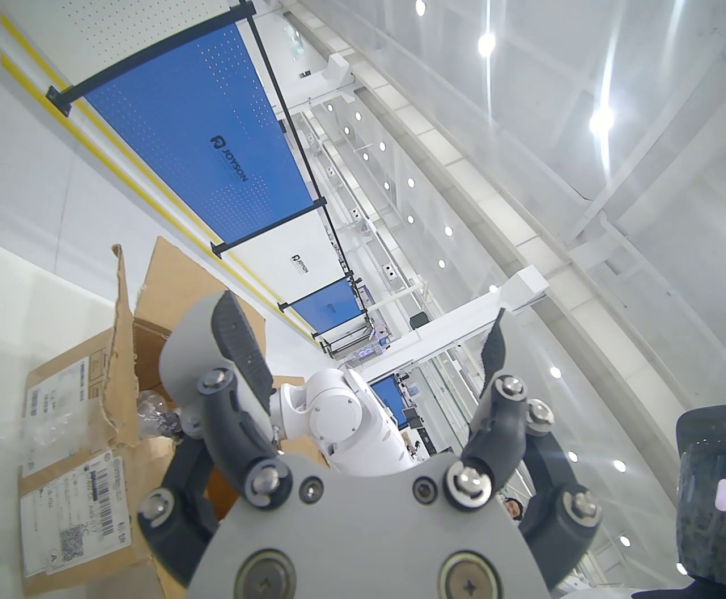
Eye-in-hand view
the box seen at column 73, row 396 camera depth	0.26m
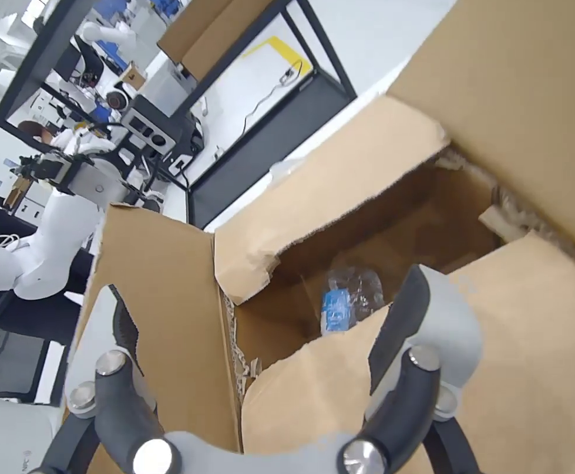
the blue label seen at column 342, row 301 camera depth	0.30m
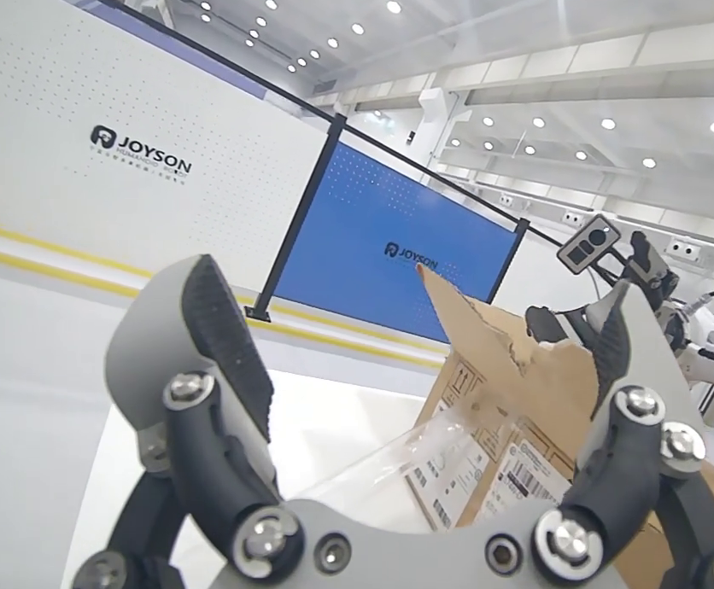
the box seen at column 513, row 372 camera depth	0.32m
